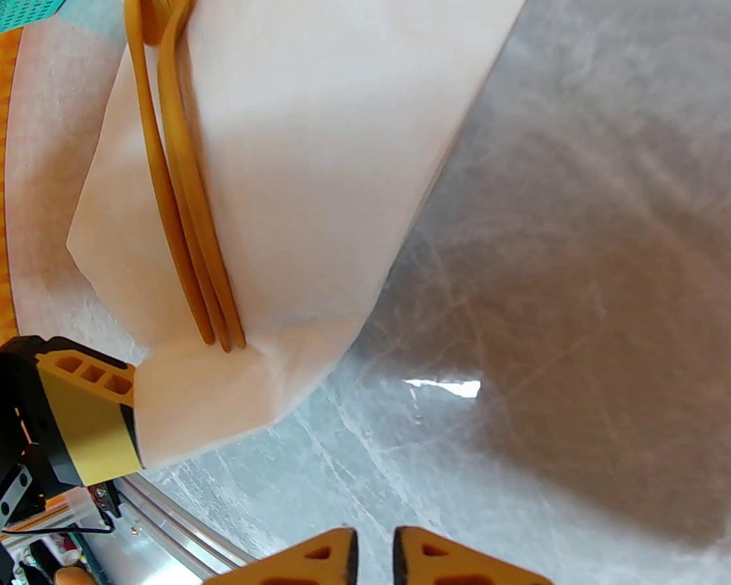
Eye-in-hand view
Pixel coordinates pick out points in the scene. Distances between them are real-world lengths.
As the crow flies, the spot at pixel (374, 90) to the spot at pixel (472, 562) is 11 centimetres.
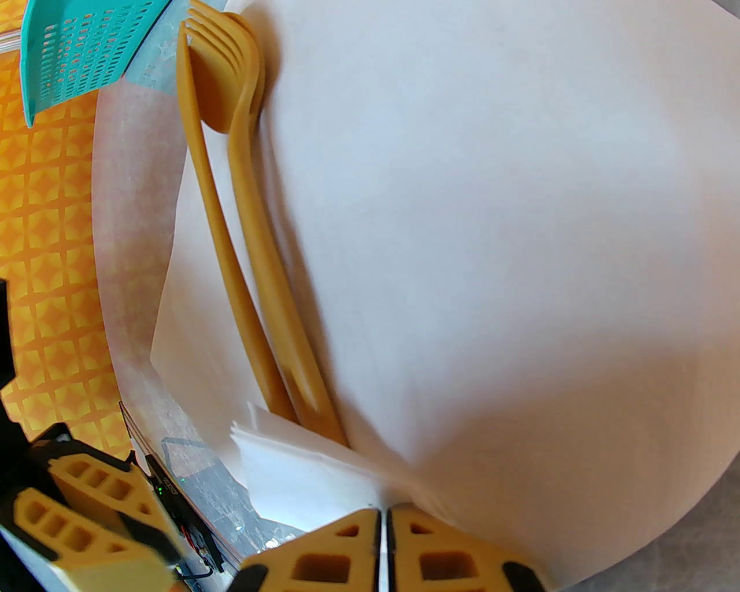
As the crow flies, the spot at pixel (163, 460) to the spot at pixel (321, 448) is 35 centimetres.
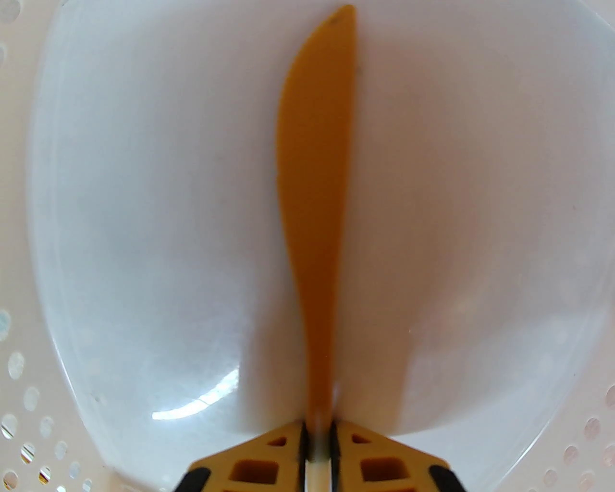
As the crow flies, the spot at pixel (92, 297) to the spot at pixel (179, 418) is 5 centimetres.
